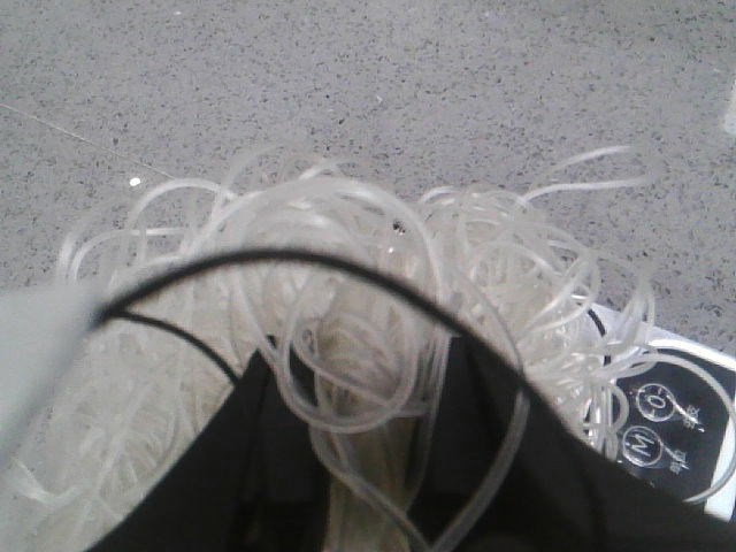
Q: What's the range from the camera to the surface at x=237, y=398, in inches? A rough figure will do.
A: 4 in.
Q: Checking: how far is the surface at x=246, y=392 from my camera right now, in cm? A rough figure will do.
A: 9 cm.
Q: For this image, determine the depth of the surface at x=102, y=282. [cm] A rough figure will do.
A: 24 cm.
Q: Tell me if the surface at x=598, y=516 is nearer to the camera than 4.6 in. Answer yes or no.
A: Yes.
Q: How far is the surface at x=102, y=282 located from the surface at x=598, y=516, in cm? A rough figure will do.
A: 23 cm.
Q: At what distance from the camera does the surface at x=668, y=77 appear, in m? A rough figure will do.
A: 0.26 m.
